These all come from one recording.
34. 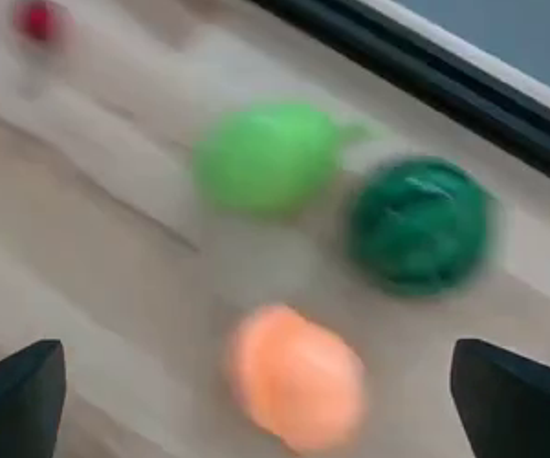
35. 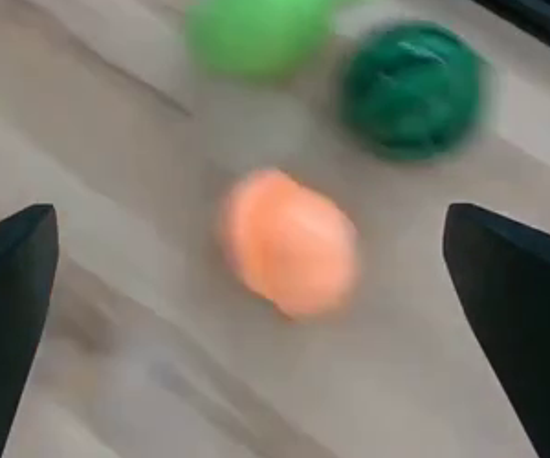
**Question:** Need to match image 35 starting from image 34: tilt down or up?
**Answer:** Down.

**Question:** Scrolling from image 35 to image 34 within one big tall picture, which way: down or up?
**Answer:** Up.

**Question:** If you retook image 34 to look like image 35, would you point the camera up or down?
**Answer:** Down.

